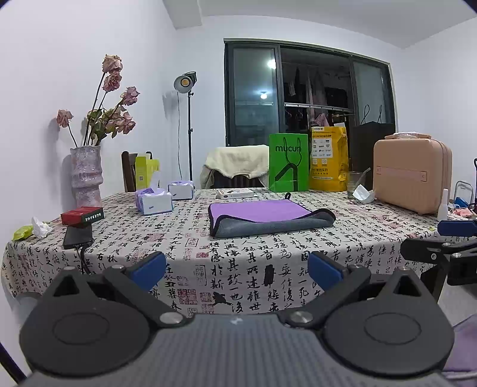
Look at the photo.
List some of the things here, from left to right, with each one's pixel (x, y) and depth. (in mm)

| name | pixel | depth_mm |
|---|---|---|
| black smartphone | [77, 236] | 407 |
| red box | [83, 214] | 513 |
| flower vase | [87, 176] | 660 |
| yellow bag | [145, 167] | 804 |
| tissue pack | [150, 201] | 634 |
| tissue pack | [179, 190] | 858 |
| black floor lamp | [184, 83] | 1874 |
| green paper bag | [289, 170] | 990 |
| yellow bag | [329, 161] | 963 |
| crumpled white tissue | [360, 193] | 725 |
| pink suitcase | [411, 174] | 537 |

